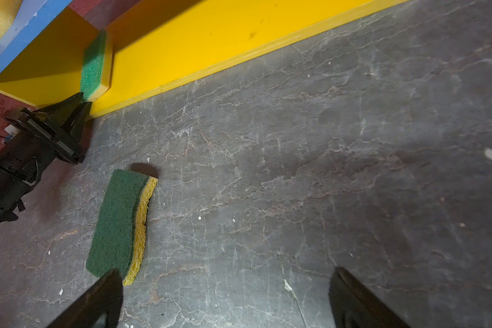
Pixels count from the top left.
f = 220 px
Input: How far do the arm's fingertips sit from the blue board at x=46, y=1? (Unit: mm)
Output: 252
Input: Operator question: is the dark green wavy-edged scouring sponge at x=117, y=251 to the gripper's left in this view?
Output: yes
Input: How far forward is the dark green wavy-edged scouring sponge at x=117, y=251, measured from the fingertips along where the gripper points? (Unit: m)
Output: 0.106
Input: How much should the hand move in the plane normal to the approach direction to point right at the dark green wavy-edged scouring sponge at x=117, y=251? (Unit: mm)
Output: left by 112; down by 100
